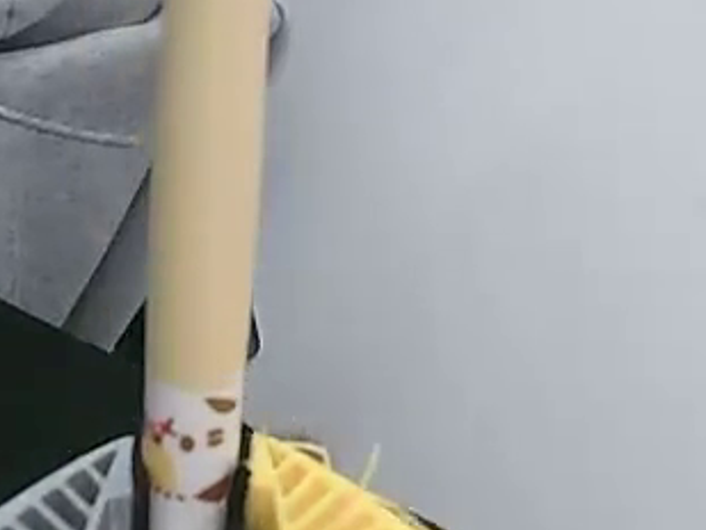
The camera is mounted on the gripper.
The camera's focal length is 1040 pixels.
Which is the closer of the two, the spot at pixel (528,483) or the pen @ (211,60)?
The pen @ (211,60).

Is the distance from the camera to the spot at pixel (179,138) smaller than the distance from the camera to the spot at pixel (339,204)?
Yep.

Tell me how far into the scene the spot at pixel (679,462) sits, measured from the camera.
79.3 cm.

